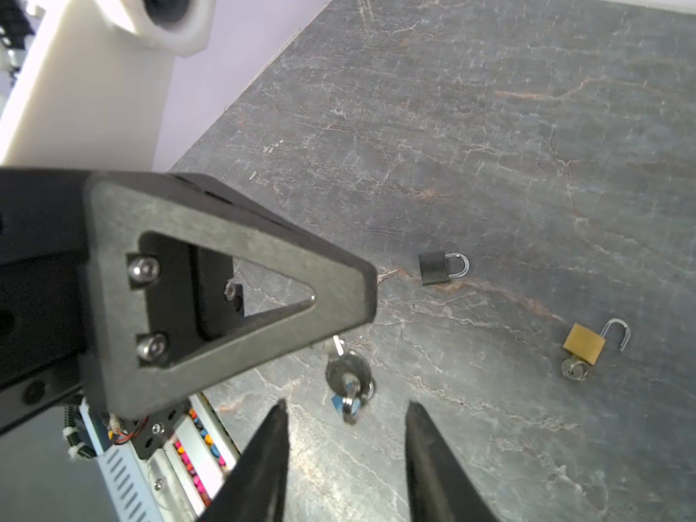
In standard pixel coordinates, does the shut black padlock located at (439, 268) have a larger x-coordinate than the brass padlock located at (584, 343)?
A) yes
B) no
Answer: B
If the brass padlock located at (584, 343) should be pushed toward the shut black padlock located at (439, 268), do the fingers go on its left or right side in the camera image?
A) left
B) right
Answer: B
